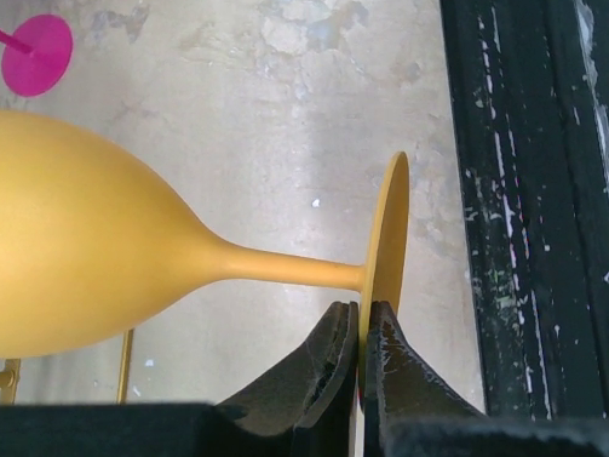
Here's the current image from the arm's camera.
> Along the viewing direction, how far away is the surface at 413,407?
76 millimeters
> What's nearer the camera in this picture, the surface at 256,39 or the surface at 524,73?
the surface at 524,73
> Give me the range from the camera to the surface at 172,276.
154 millimeters
> Tell me the distance from the viewpoint to the surface at 328,449.
64 millimeters
> Is the surface at 167,381 at less than 210 millimeters from the camera? Reply YES or NO.
NO
> What is the distance between the surface at 172,276 and the surface at 513,182, measured point to point?
221 millimeters
